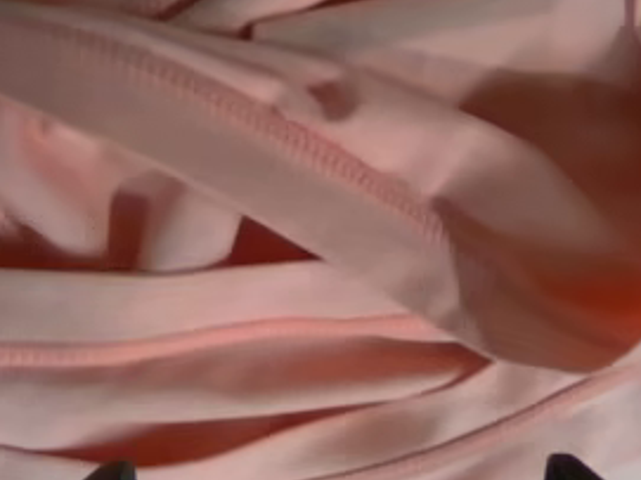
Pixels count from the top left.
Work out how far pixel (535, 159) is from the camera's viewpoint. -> 17.7 centimetres
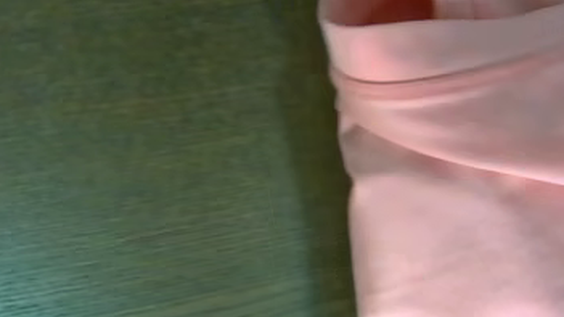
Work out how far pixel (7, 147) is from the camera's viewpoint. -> 18.2 centimetres
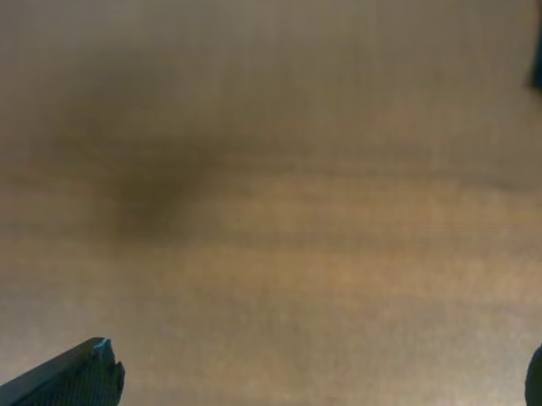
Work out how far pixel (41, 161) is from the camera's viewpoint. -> 47.3 centimetres
